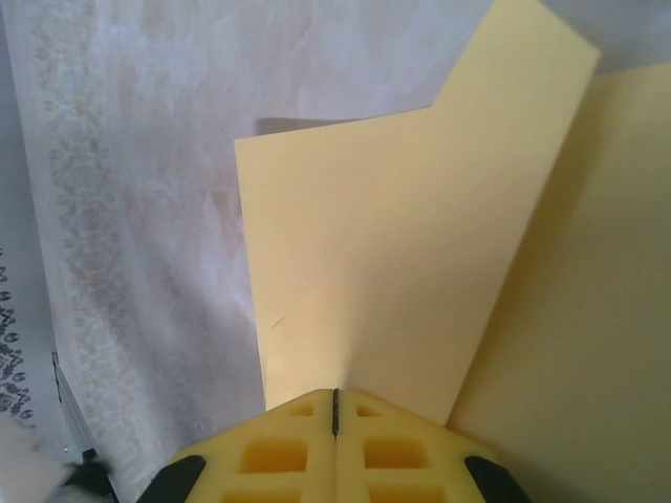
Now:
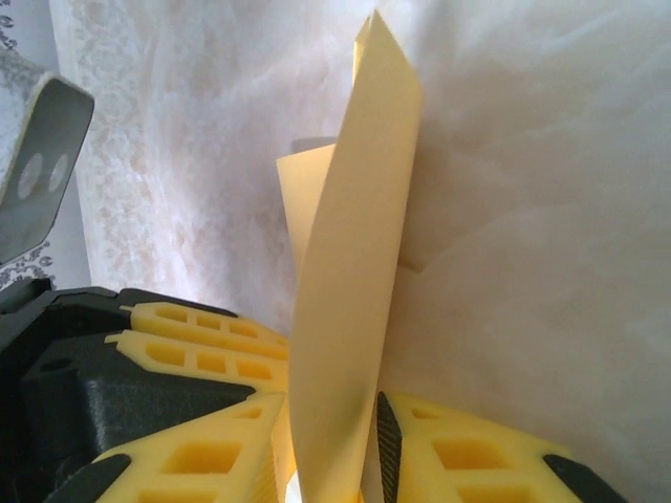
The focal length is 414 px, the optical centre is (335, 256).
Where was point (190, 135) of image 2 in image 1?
[140, 83]
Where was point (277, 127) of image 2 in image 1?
[241, 88]
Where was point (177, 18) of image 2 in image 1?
out of view
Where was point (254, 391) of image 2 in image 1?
moved
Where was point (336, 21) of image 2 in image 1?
out of view
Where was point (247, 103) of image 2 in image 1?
[207, 52]
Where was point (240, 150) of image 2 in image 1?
[197, 111]
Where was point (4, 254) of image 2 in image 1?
out of view
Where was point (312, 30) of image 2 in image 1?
out of view
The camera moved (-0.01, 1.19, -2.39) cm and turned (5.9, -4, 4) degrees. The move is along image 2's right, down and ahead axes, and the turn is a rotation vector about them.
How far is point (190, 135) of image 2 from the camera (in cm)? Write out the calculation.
Match in image 1: (140, 83)
Lens distortion: small
Without the rotation = (140, 83) rotated by (-5.9, 4, -4) degrees = (171, 147)
Shift in x = 171 - 190 = -19 px
Pixels from centre = 171 - 335 = -164 px
Depth = (focal length * move right - pixels from centre * move ahead) / shift = (414 * (-0.01) - (-164) * (-2.39)) / (-19) = (-4.14 - 391.96) / (-19) = -396.1 / (-19) = 20.8 cm
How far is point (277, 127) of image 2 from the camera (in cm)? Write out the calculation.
Match in image 1: (241, 88)
Lens distortion: small
Without the rotation = (241, 88) rotated by (-5.9, 4, -4) degrees = (264, 143)
Shift in y = 143 - 127 = 16 px
Pixels from centre = 143 - 256 = -113 px
Depth = (focal length * move down - pixels from centre * move ahead) / shift = (414 * 1.19 - (-113) * (-2.39)) / 16 = (492.66 - 270.07) / 16 = 222.59 / 16 = 13.9 cm
